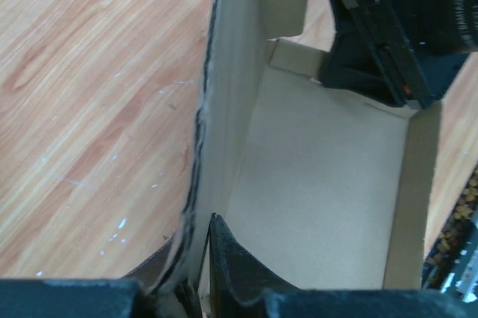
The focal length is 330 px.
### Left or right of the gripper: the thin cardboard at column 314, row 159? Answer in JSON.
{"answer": "right"}

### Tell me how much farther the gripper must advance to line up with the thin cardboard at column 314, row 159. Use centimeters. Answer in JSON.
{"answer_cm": 9.9}

